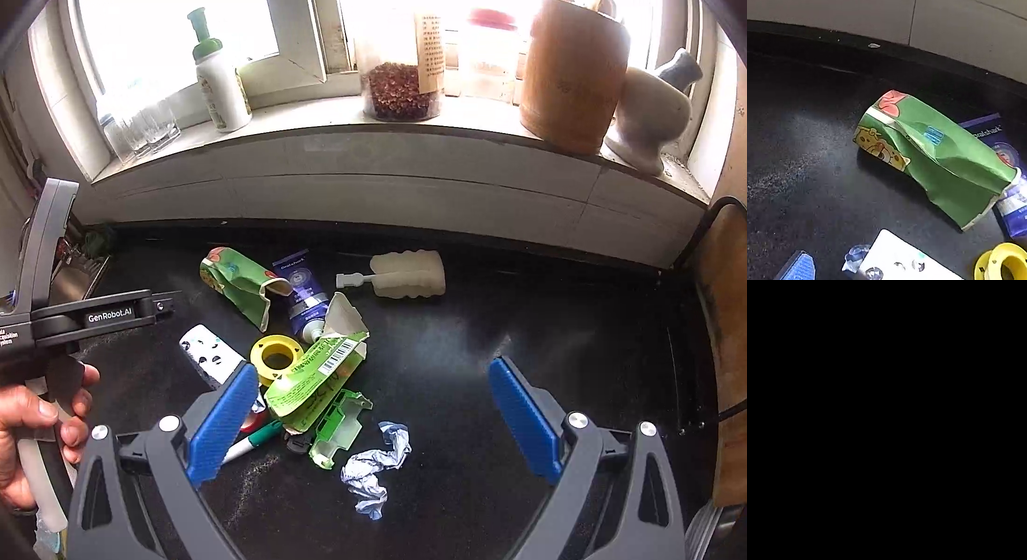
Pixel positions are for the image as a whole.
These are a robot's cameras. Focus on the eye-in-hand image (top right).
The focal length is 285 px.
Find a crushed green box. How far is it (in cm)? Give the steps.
Pixel: (930, 159)
Opposite edges: (873, 104), (994, 203)
Span in the image = √((994 − 873)² + (203 − 104)²) = 156 px
Real span ≈ 12.4 cm
Distance from the camera = focal length × real span / span in the image = 285 × 12.4 / 156 = 22.7 cm
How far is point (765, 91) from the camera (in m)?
0.269
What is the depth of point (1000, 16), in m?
0.204
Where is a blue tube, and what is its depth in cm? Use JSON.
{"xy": [1022, 205], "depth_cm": 24.9}
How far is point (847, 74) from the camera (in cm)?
28.9
